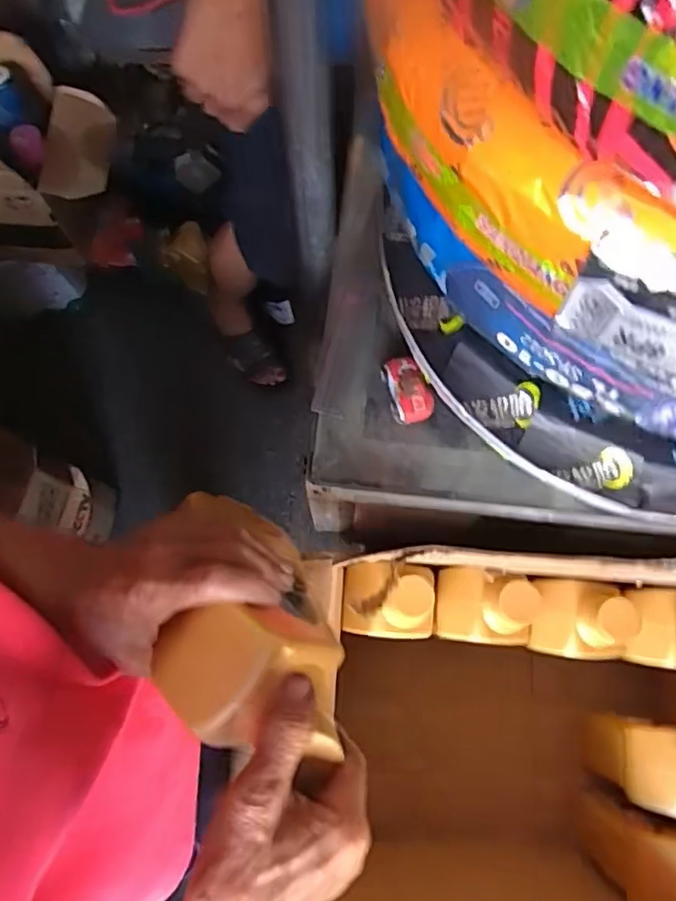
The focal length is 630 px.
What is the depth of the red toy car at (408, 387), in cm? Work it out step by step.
Opposite edges: (401, 357), (418, 423)
Actual span: about 4.8 cm
Apparent span = sqrt((418 - 401)^2 + (423 - 357)^2) = 68 px
Distance = focal length * actual span / apparent span = 630 * 4.8 / 68 = 44.5 cm
